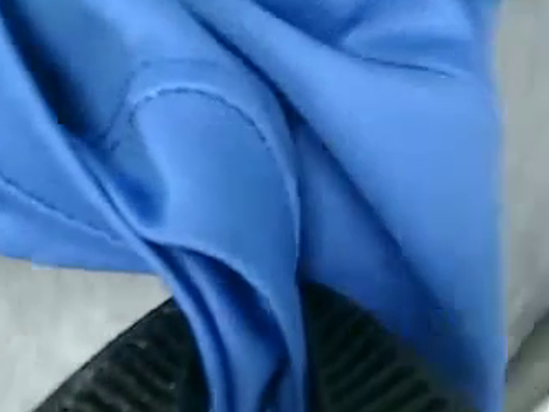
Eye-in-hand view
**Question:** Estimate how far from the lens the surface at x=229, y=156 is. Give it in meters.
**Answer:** about 0.122 m

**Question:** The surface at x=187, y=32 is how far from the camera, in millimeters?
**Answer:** about 127 mm

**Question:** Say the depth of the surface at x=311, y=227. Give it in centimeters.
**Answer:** about 14.0 cm

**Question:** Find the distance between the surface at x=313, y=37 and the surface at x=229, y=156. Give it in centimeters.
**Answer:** about 3.3 cm

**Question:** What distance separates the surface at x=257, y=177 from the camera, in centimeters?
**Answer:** about 12.5 cm

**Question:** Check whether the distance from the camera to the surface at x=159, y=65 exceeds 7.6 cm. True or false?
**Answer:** true

